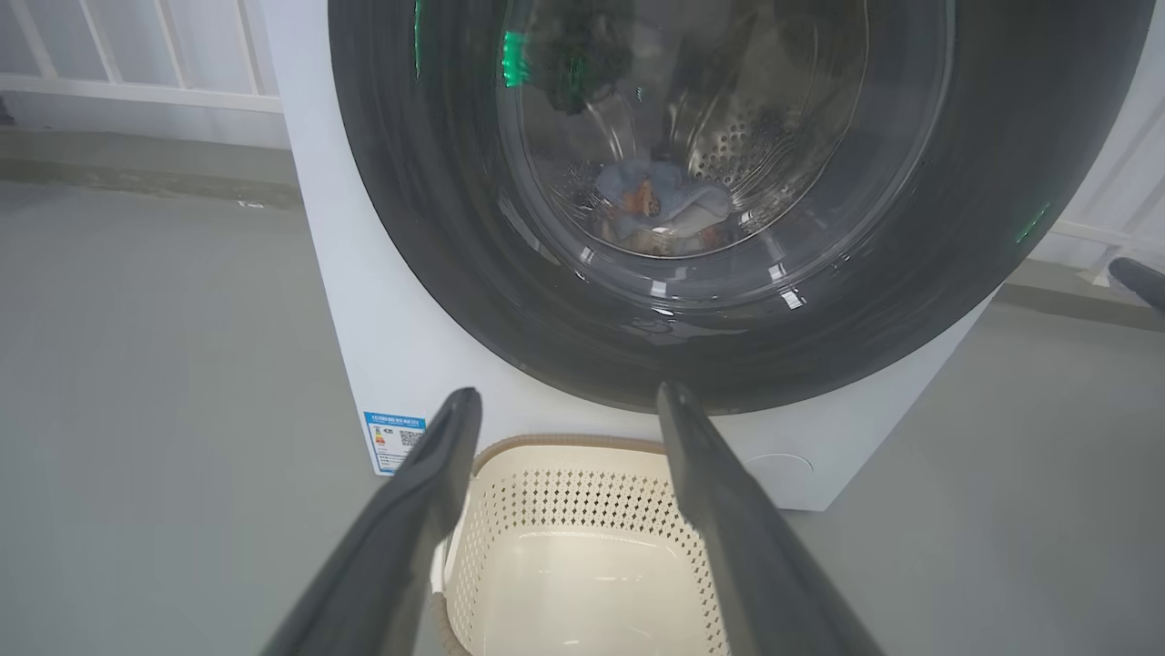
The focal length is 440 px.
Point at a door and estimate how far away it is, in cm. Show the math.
Location: (438, 229)
Opposite edges: (374, 207), (1064, 207)
Size in pixels = 1064 - 374 = 690 px
Physical size ≈ 45.5 cm
Distance = focal length · physical size / size in pixels = 440 · 45.5 / 690 = 29.0 cm
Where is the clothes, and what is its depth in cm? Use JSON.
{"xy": [656, 204], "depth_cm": 43.6}
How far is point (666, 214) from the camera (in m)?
0.44
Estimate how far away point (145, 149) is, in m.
1.00
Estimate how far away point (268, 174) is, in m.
0.98
